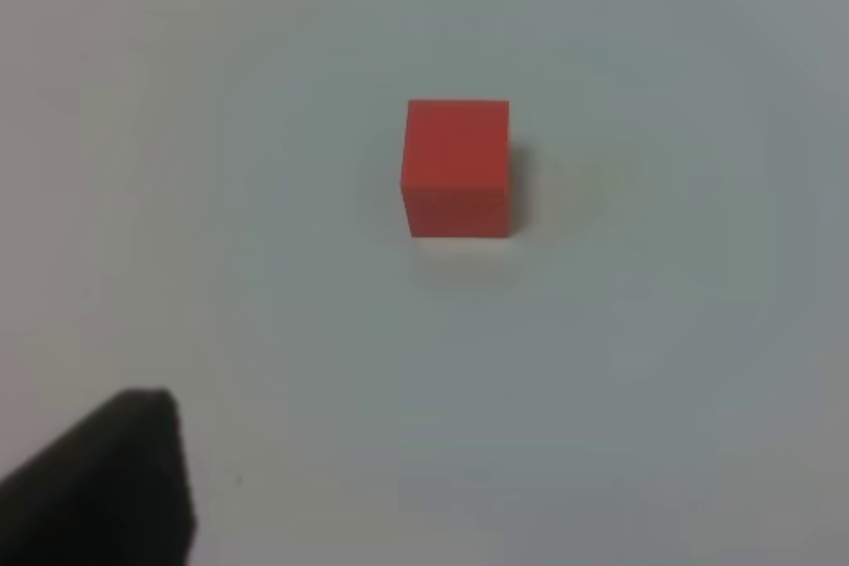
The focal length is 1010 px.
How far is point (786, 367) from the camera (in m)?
0.337
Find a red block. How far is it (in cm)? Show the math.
Position in the image: (456, 170)
Edge pixels: (456, 100), (456, 236)
Apparent size = 236 - 100 = 136 px
Physical size ≈ 4.9 cm
Distance from the camera = focal length · physical size / apparent size = 1010 · 4.9 / 136 = 36.4 cm
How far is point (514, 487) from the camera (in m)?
0.315
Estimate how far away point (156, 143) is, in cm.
39.3
